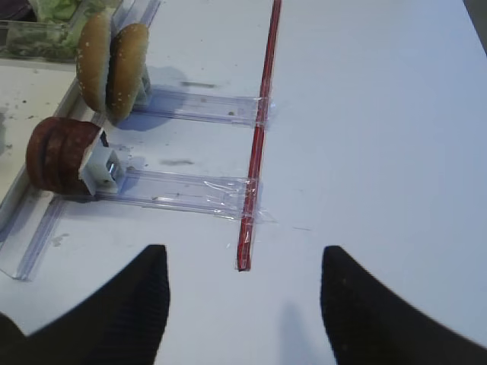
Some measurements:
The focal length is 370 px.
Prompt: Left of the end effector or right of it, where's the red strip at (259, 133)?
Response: right

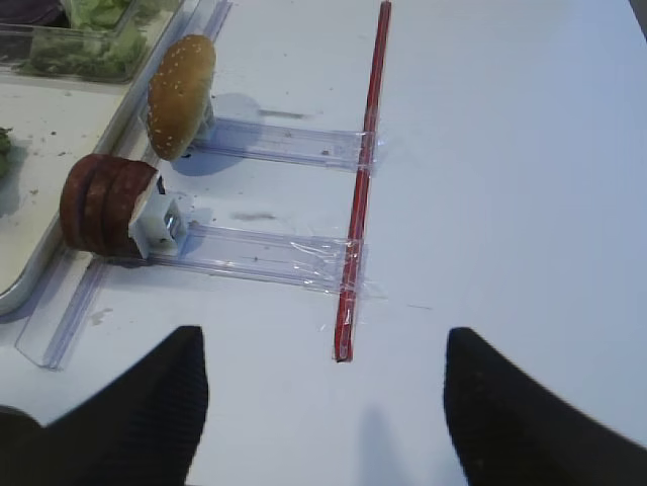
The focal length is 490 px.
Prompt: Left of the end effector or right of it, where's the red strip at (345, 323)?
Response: right

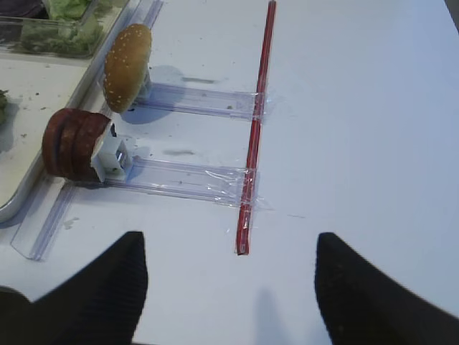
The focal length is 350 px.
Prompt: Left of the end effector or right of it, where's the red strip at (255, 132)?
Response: right

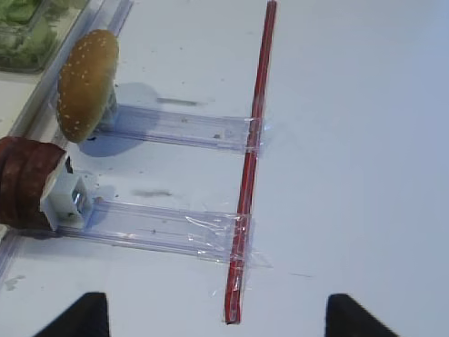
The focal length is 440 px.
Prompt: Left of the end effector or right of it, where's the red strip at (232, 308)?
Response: right

